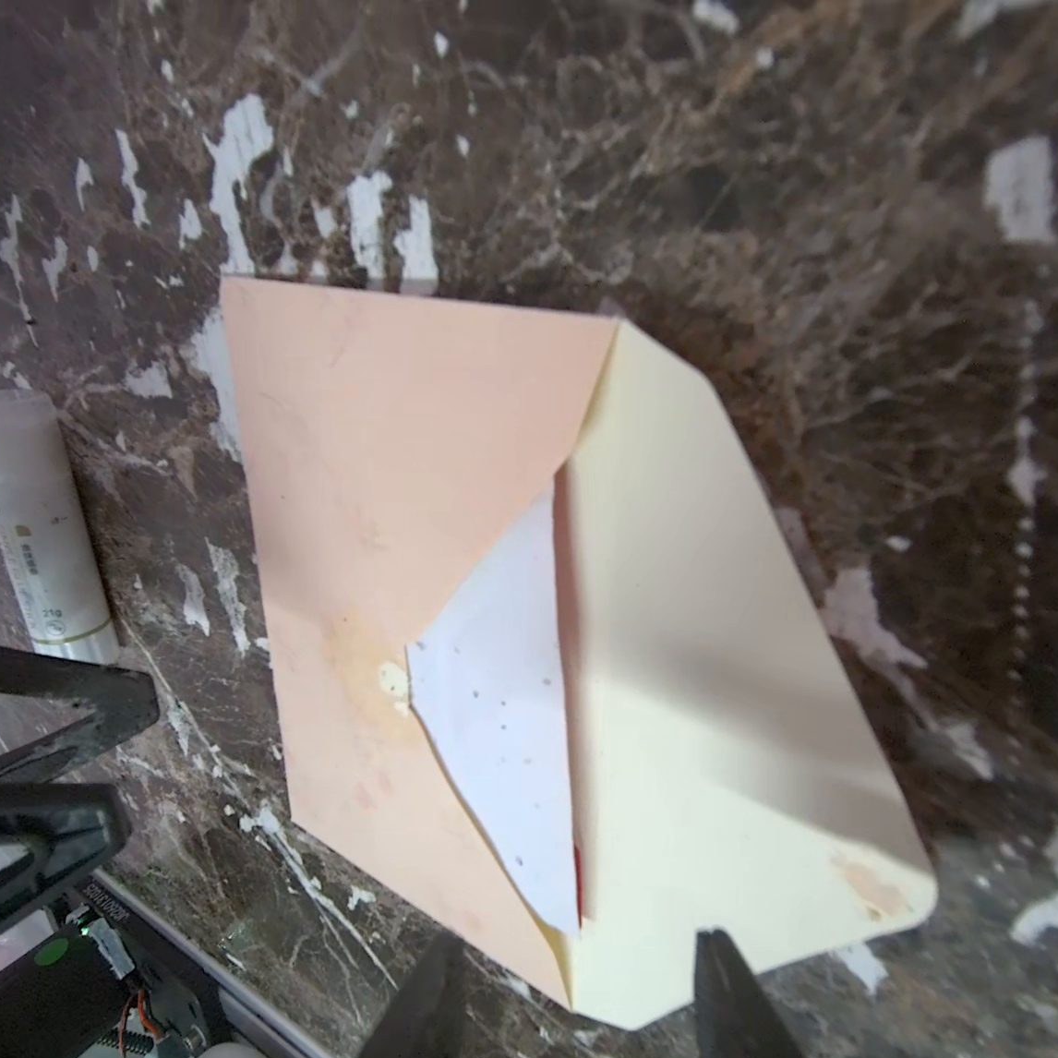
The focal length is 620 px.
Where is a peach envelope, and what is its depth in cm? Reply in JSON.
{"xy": [385, 481], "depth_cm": 13.8}
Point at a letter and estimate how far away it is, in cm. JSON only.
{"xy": [510, 718], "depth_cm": 14.2}
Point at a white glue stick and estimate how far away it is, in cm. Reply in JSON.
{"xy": [34, 518], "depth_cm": 21.2}
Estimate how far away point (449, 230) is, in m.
0.115
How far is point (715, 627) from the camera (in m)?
0.111
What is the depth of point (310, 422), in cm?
14.4
